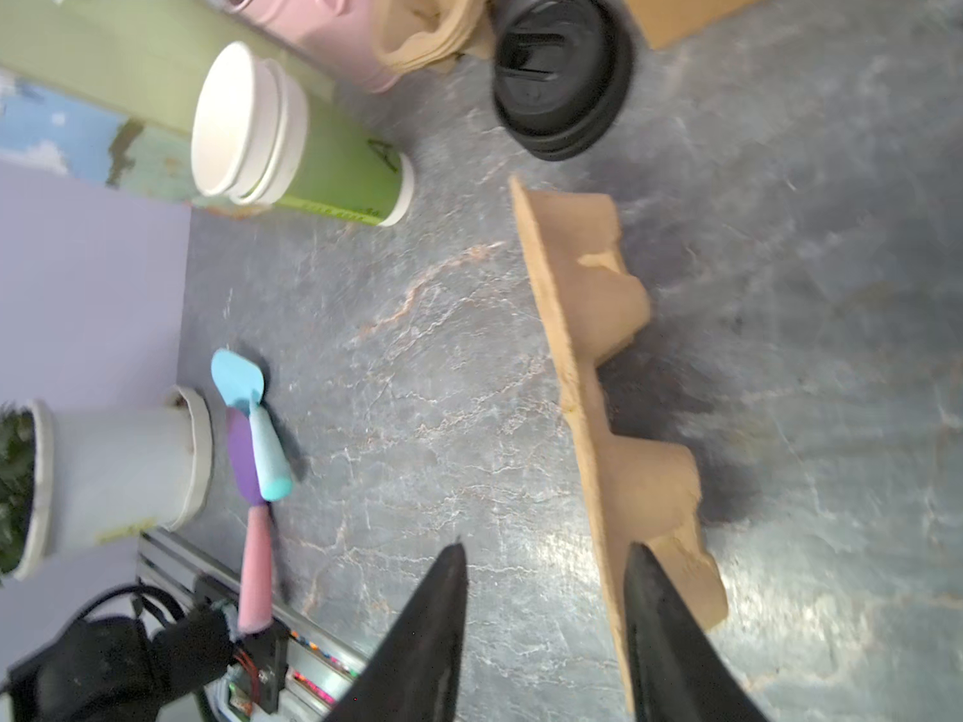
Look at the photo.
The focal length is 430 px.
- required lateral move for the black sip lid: Right
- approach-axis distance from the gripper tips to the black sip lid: 227 mm
